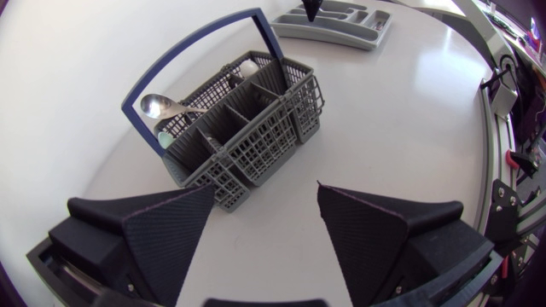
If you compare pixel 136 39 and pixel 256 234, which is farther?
pixel 136 39

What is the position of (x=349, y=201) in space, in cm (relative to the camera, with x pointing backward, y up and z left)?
(-7.1, -2.6, -3.5)

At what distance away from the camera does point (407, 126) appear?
0.869 ft

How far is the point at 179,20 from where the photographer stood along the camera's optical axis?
0.56m

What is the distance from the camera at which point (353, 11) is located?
0.49 m

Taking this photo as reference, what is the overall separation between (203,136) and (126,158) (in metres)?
0.41

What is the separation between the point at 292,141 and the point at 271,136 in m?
0.05

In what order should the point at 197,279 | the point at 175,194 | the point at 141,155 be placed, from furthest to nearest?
the point at 141,155 > the point at 197,279 > the point at 175,194

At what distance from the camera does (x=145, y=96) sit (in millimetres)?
249

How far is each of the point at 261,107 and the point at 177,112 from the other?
0.435 ft

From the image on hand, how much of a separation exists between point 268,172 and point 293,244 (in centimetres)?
11.2

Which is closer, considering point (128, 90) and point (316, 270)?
point (316, 270)

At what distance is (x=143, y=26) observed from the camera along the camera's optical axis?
47.2cm

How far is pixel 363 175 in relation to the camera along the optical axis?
0.25 metres

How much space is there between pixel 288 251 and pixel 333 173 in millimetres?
128

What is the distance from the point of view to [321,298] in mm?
172

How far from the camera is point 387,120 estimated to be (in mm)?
286

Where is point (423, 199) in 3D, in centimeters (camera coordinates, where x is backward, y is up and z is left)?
(-19.3, -8.5, -22.2)

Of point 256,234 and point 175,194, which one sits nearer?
point 175,194

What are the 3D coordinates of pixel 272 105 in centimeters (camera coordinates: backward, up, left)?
(-22.0, 3.9, -0.9)

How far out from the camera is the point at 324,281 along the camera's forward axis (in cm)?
18.5

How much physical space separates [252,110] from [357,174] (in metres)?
0.18

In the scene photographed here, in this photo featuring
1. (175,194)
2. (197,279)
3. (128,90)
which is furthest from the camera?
(128,90)
